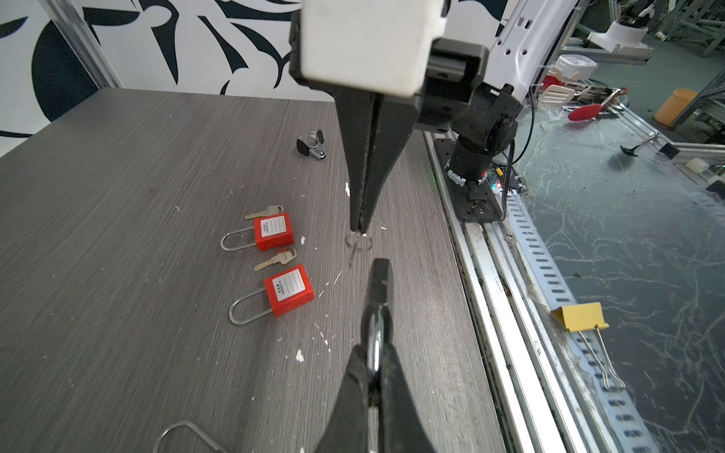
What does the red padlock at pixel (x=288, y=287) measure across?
3.4 centimetres
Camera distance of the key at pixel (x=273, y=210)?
37.6 centimetres
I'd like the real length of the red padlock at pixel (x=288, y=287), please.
9.4 centimetres
